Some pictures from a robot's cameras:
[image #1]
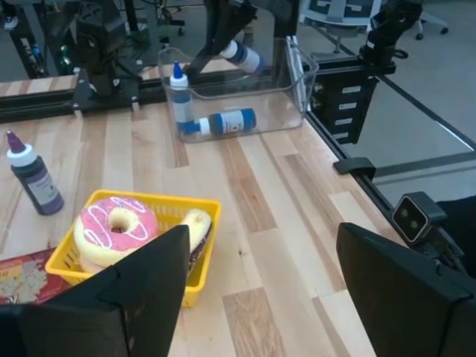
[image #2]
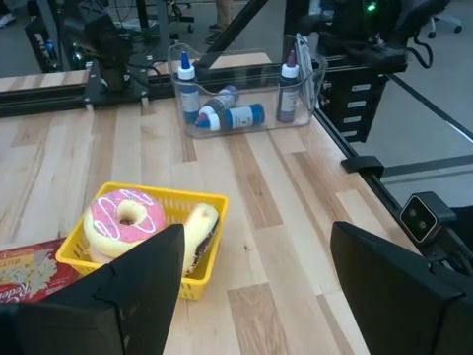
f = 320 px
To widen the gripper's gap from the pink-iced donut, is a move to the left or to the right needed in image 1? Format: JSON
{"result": "right"}
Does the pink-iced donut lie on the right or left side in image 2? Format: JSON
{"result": "left"}
